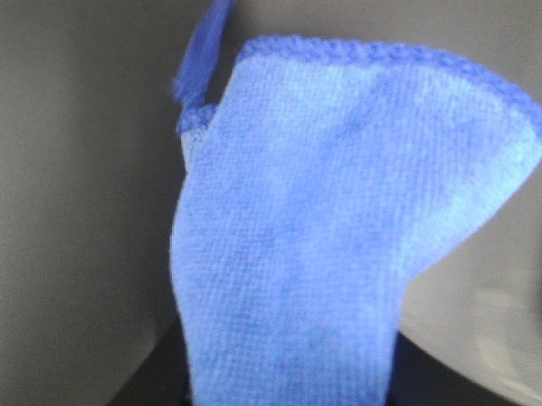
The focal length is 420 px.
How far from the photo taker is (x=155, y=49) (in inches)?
6.70

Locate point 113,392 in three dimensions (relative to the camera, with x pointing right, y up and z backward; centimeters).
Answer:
(-6.9, -8.9, -18.6)

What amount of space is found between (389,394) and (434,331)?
146mm

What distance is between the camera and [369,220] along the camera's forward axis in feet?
0.283

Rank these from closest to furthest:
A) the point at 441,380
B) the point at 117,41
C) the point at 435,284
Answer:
the point at 441,380, the point at 117,41, the point at 435,284

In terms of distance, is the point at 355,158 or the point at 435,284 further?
the point at 435,284

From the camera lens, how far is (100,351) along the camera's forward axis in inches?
7.23

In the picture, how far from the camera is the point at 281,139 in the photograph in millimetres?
99

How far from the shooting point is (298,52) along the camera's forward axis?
11.0 centimetres

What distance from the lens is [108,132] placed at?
0.173m

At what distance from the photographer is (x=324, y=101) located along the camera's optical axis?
4.04 inches

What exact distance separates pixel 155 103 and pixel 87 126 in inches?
1.13

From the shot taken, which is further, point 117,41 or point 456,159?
point 117,41

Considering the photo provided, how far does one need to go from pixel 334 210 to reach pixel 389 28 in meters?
0.120

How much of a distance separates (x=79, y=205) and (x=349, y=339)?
0.455 feet

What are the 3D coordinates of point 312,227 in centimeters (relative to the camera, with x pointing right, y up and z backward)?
(0.9, -0.8, -8.8)

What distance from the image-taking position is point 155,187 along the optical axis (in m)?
0.177

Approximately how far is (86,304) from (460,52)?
193 millimetres

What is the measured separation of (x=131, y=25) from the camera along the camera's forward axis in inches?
6.62

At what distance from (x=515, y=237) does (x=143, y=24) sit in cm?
18.7

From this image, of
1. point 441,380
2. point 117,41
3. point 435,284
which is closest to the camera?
point 441,380

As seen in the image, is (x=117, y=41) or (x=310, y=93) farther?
(x=117, y=41)

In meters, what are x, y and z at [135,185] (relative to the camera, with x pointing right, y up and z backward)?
(-0.057, 0.001, -0.177)
